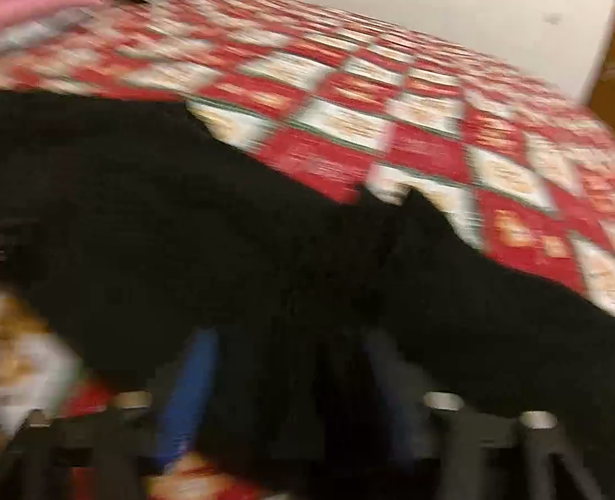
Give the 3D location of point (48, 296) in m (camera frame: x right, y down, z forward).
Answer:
(-0.118, 0.022, 0.124)

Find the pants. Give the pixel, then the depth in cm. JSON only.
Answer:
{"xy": [281, 252], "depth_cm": 15.9}

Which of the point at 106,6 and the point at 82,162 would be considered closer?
the point at 82,162

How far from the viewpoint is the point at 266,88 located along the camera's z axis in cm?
32.2

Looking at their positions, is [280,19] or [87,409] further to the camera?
[280,19]

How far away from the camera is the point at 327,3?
175.2 cm

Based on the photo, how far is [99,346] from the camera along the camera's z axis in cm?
11.8

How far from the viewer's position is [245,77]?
0.337m

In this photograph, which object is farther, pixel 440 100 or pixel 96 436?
pixel 440 100

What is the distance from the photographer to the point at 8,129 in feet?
0.580

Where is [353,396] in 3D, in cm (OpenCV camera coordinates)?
(1.6, 5.1, 11.1)

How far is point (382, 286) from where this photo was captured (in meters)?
0.154

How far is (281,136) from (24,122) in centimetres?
20.8

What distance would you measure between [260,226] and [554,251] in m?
0.216

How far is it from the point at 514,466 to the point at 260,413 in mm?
84

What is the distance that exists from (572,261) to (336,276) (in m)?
0.201

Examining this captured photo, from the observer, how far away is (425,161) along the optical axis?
27.7 centimetres

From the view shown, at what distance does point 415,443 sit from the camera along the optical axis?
0.066 metres
